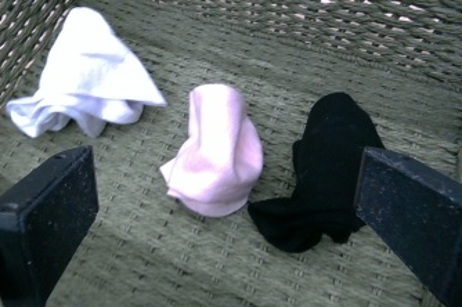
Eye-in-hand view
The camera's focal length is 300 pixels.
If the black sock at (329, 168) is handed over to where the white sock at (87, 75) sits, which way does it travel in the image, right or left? left
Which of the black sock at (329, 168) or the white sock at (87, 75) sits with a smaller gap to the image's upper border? the white sock
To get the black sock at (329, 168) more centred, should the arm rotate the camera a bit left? no
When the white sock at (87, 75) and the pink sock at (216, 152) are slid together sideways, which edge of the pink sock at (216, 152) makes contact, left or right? left
